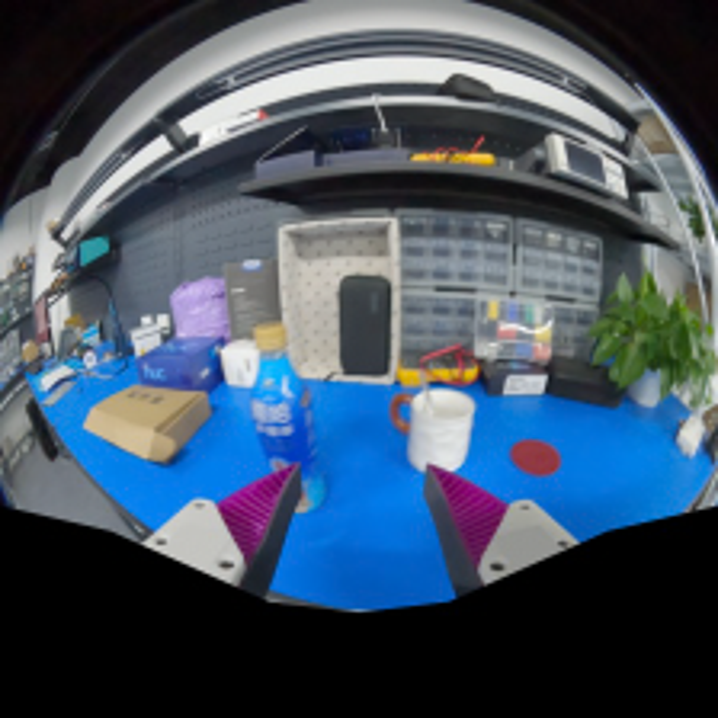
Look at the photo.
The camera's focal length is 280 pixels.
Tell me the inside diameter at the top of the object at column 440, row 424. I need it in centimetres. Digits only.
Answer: 7.4
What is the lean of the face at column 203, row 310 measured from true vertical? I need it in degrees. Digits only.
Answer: 7
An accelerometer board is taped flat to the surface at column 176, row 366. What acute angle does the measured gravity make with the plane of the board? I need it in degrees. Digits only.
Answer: 5
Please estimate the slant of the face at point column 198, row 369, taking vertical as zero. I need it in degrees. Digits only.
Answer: 1
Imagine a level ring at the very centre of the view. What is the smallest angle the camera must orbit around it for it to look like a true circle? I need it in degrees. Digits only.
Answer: 69
